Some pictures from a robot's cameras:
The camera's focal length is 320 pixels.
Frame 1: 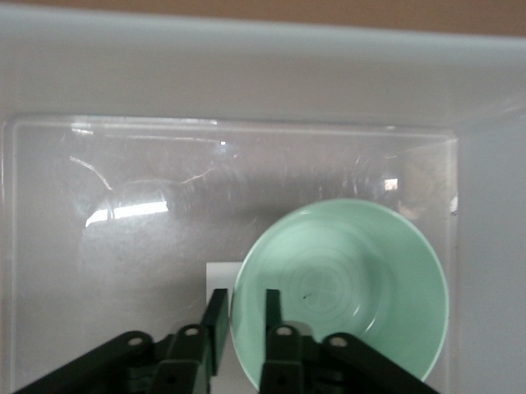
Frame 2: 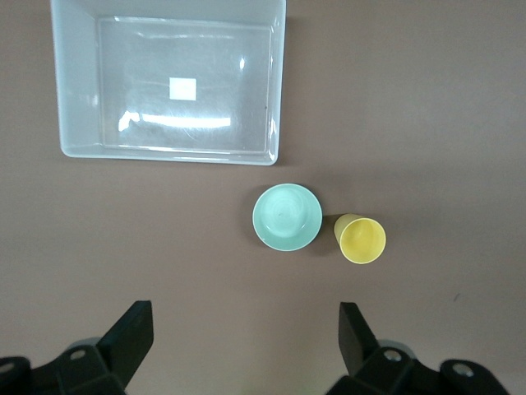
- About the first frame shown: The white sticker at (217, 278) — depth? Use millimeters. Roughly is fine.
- Close to 209 mm.
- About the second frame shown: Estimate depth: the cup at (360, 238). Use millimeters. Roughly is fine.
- Roughly 570 mm.
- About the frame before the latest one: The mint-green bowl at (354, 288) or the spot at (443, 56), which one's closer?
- The spot at (443, 56) is the nearer one.
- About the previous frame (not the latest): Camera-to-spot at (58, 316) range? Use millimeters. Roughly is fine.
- Approximately 198 mm.
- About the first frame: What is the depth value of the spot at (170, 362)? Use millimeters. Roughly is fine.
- Its depth is about 94 mm.
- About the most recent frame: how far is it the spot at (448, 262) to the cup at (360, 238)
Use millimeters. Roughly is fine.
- I'd say 199 mm.
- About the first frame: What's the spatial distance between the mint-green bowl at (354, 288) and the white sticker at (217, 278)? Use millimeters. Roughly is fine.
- It's about 93 mm.
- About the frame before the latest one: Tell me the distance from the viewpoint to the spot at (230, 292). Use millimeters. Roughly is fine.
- Roughly 210 mm from the viewpoint.
